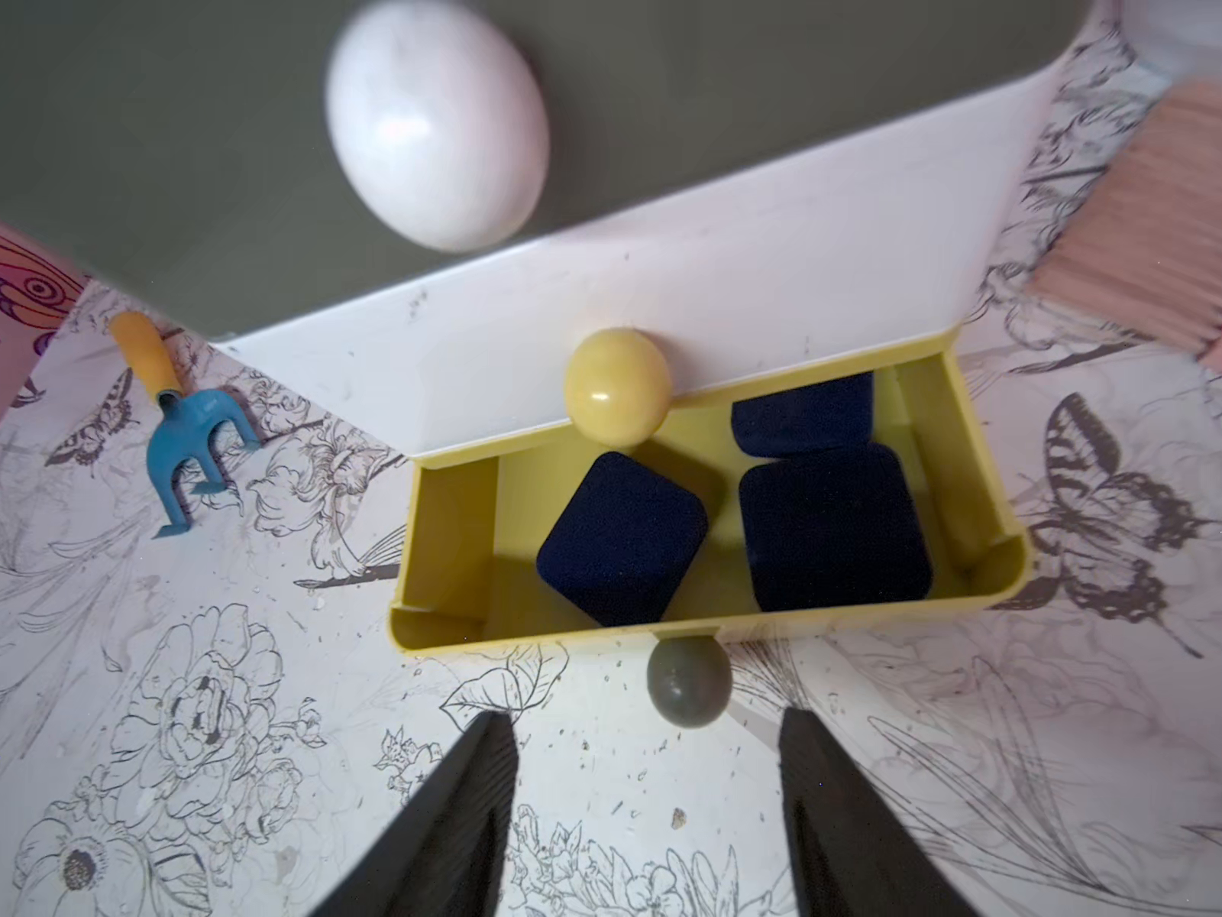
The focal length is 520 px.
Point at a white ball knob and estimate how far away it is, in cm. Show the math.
Pixel: (438, 116)
Edges: (330, 133), (546, 118)
Size in pixels = sqrt((546 - 330)^2 + (133 - 118)^2) = 217 px
Real size: about 2.8 cm
Depth = focal length * real size / size in pixels = 520 * 2.8 / 217 = 6.7 cm
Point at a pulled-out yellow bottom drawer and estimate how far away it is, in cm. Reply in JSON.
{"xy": [473, 597], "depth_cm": 22.5}
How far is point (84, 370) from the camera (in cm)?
41.8
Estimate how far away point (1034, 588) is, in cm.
18.3
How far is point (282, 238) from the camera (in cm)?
10.0
